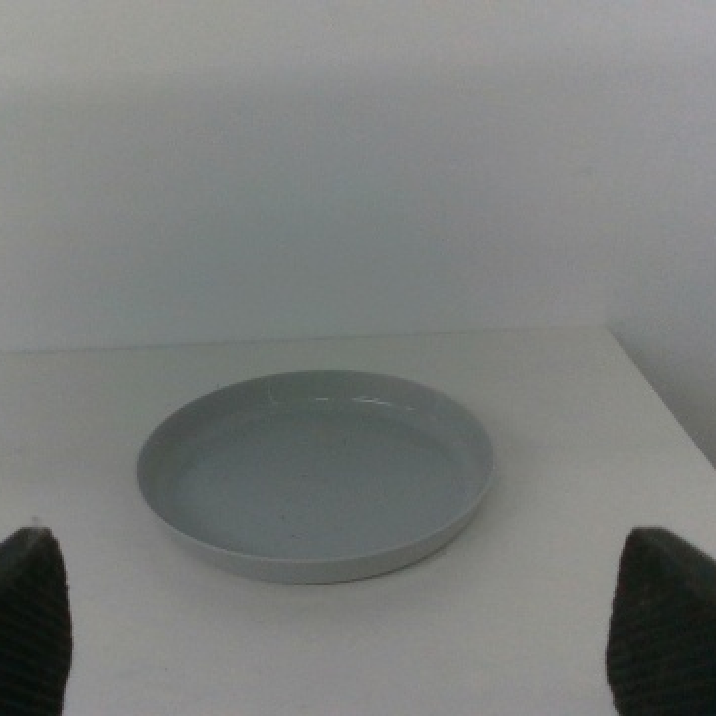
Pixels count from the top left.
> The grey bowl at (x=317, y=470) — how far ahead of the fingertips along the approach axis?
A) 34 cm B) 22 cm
A
